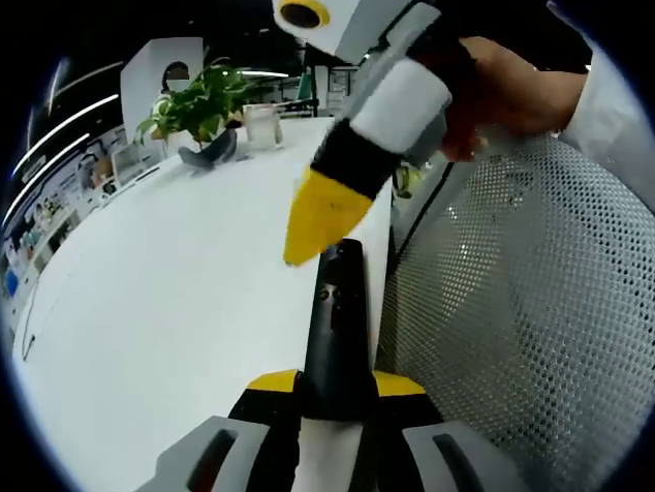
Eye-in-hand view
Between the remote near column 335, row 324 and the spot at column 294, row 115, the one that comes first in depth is the remote near column 335, row 324.
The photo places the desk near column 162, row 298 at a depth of 0.17 m.
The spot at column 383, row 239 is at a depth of 0.23 m.
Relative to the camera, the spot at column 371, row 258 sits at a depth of 0.20 m.
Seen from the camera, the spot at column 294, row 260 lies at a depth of 0.09 m.
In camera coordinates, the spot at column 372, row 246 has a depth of 0.22 m.
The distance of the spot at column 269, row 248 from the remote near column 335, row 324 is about 0.13 m.
